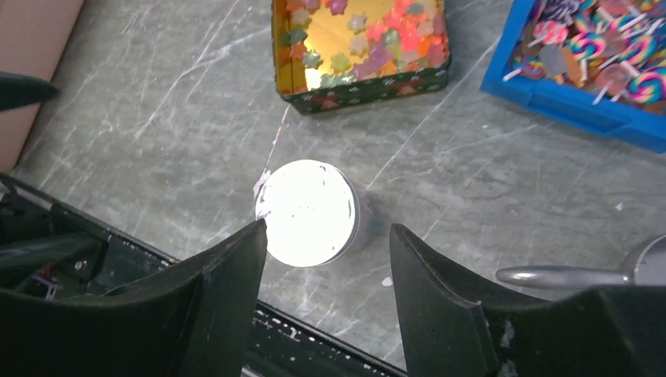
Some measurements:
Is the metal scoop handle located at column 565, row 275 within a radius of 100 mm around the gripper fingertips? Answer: no
